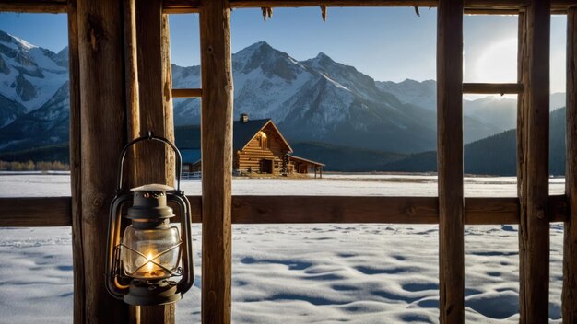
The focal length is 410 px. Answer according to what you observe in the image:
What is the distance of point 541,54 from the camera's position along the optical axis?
97.4 inches

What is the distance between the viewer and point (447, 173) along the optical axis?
7.97 feet

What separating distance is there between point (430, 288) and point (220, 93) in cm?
308

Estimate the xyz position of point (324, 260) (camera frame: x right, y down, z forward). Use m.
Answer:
(0.46, 1.26, 5.20)

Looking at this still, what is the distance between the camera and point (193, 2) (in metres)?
2.35

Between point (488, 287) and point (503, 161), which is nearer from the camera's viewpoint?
point (488, 287)

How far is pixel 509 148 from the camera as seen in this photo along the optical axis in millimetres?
68188

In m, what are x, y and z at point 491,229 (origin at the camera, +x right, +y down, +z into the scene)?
(3.86, 1.29, 7.74)

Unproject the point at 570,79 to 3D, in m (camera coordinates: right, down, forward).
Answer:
(1.76, -0.52, 2.55)

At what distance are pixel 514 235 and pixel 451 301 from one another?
552 centimetres

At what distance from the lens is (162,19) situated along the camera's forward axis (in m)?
2.38

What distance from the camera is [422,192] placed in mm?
16203

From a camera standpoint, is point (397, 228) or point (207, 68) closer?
point (207, 68)

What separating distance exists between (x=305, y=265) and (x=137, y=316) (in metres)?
2.89

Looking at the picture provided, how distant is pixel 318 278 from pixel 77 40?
10.9 feet

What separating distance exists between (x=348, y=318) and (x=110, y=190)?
7.16ft

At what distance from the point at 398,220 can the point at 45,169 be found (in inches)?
1267

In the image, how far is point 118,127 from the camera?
225 cm

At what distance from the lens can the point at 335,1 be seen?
2439 mm

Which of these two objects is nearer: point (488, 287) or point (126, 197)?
point (126, 197)

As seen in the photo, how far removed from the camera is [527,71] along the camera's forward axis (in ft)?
8.27

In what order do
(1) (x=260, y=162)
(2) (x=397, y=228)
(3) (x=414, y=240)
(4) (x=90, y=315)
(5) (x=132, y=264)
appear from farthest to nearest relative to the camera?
(1) (x=260, y=162) > (2) (x=397, y=228) > (3) (x=414, y=240) > (4) (x=90, y=315) > (5) (x=132, y=264)

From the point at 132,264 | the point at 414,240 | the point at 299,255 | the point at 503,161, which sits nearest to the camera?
the point at 132,264
